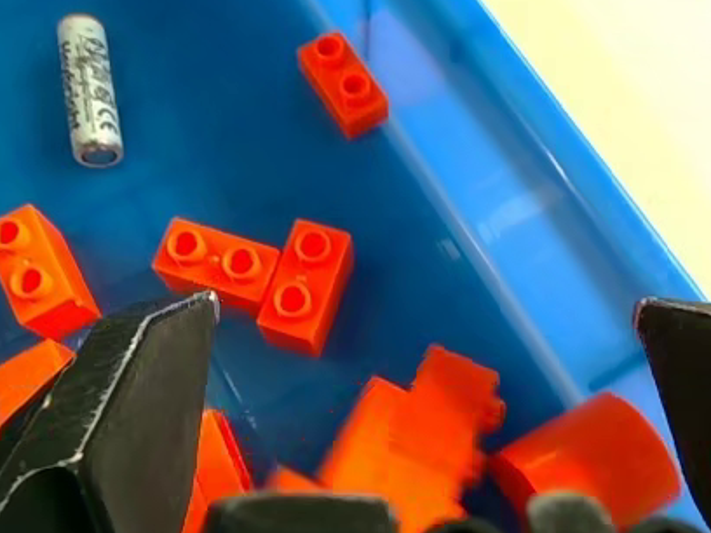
**Question:** depth of pixel <251, 324>
Options: 18 cm | 35 cm | 10 cm
**Answer:** 18 cm

**Question:** How far does pixel <422, 401> lie from the point of view of this shot?
Options: 16 cm | 30 cm
**Answer:** 16 cm

**Question:** Does the gap between the lens and pixel <466, 370> exceed 7 cm?
Options: Yes | No
**Answer:** Yes

**Question:** Which of pixel <683, 415> and pixel <643, 532> is the camera farther from?
Options: pixel <683, 415> | pixel <643, 532>
**Answer:** pixel <683, 415>

**Question:** How far would I have to move to get from pixel <251, 324> to pixel <422, 401> in a straight line?
Options: 5 cm | 3 cm
**Answer:** 5 cm

**Question:** What's the camera's distance to pixel <72, 377>?
Options: 15 cm | 7 cm | 31 cm | 65 cm
**Answer:** 7 cm

